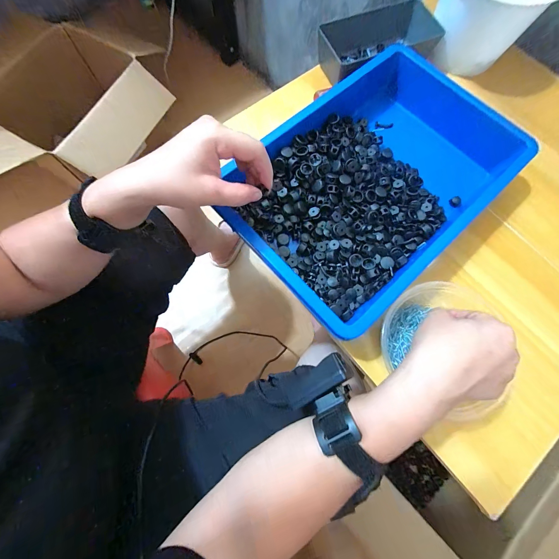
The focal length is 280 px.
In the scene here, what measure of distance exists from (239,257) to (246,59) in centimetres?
81.8

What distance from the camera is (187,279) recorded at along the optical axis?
0.870 metres

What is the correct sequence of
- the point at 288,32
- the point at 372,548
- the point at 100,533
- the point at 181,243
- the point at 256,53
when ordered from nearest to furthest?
the point at 100,533 < the point at 181,243 < the point at 372,548 < the point at 288,32 < the point at 256,53

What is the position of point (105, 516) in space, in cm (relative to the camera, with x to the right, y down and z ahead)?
(-17.4, 23.6, 27.5)

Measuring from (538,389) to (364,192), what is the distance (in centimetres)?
31.9

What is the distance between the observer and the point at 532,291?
1.205ft

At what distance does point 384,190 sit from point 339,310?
17.6 centimetres

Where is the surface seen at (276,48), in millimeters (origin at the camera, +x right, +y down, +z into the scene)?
(-10, -839, 1000)

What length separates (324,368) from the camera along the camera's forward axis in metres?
0.283

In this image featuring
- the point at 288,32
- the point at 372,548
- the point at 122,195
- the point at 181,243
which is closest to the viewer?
the point at 122,195

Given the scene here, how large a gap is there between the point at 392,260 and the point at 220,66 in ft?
3.936

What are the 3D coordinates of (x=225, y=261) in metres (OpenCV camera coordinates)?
(-0.171, -0.057, 0.874)

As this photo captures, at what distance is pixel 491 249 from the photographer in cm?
38.6

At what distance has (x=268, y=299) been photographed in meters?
0.841

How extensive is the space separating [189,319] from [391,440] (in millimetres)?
726

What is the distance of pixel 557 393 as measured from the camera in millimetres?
330

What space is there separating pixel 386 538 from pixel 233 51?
5.343ft

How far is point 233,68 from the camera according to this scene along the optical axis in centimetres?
112.8

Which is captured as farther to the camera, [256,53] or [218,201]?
[256,53]

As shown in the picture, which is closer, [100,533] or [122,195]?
[122,195]

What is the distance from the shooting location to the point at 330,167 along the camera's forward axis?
0.358m

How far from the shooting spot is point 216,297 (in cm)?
86.8

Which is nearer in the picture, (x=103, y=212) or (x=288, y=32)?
(x=103, y=212)
